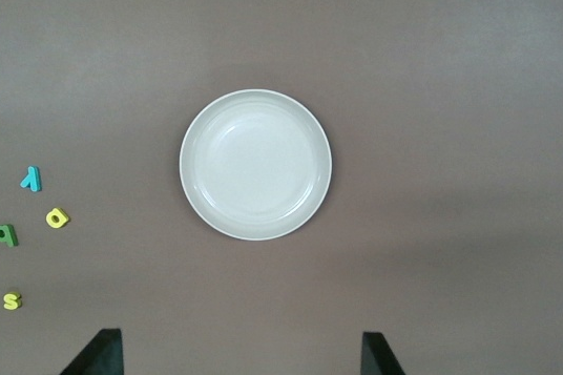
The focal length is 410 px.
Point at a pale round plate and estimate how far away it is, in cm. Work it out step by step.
Location: (254, 159)
Edges: (180, 164), (331, 164)
Size in pixels = 331 - 180 = 151 px
True size ≈ 19.9 cm
Distance = focal length * true size / size in pixels = 410 * 19.9 / 151 = 54.0 cm
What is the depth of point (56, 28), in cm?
52.6
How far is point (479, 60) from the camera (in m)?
0.529
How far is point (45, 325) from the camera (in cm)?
60.2
